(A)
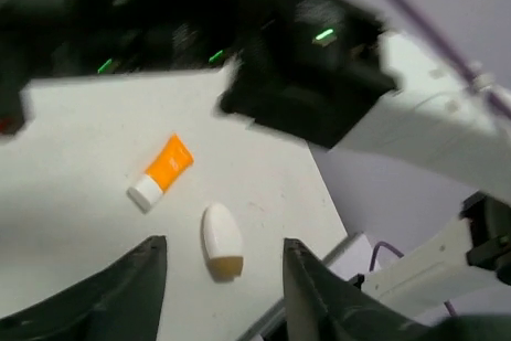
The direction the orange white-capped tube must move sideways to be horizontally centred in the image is right.
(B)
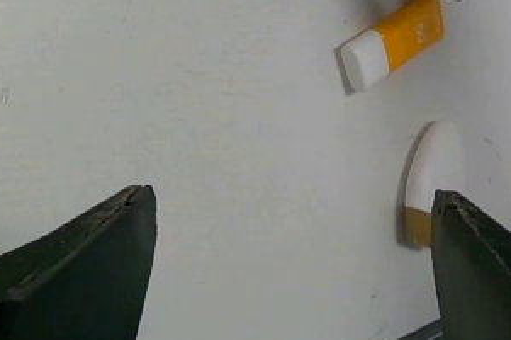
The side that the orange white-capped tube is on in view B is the right.
